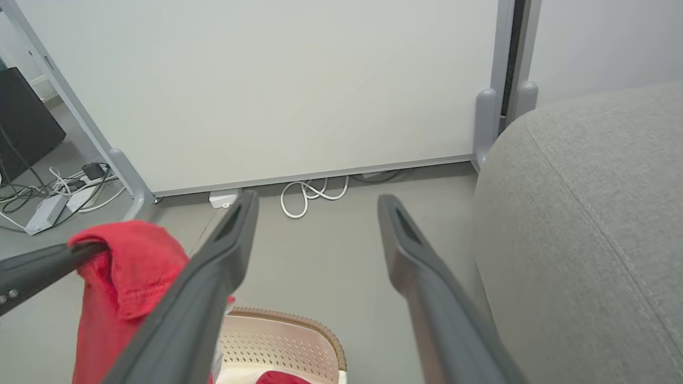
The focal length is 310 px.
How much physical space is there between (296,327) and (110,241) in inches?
11.10

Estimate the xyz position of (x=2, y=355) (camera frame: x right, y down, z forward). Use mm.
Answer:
(-796, 388, 618)

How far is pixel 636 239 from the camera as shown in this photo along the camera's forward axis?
0.713 ft

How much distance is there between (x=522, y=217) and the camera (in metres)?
0.32

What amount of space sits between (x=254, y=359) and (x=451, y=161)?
618 mm

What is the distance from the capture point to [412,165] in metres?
0.79

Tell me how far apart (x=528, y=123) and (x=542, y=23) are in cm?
33.7

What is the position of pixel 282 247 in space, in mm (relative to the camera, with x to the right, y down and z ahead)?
(-146, 137, 737)

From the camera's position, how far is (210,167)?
0.82m

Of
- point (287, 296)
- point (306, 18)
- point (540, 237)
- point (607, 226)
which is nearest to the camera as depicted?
point (607, 226)

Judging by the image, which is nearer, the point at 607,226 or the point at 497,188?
the point at 607,226

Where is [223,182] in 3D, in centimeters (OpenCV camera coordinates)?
(-34.0, -2.8, 85.1)

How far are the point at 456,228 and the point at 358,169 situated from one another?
27.6 cm

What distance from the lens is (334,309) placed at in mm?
594

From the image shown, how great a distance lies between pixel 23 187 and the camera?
1268 mm

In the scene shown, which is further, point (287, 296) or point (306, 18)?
point (287, 296)

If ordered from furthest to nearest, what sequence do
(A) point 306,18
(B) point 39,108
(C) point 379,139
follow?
(B) point 39,108
(C) point 379,139
(A) point 306,18

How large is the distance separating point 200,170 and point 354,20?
561 mm

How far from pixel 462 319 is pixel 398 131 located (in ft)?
2.27

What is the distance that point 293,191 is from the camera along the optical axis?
35.39 inches

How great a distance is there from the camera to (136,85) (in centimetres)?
67.0

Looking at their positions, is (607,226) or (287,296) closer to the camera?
(607,226)

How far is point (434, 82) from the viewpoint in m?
0.65
